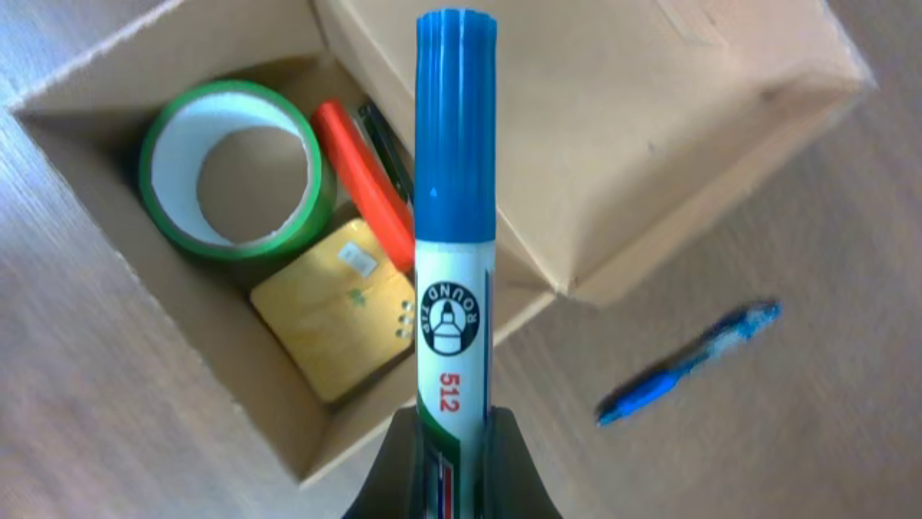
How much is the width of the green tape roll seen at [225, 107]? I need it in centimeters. 8.9 centimeters
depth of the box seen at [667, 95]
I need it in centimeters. 20.7 centimeters
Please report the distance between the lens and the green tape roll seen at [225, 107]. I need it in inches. 9.9 inches
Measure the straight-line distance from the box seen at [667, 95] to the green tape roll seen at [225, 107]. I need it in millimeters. 223 millimeters
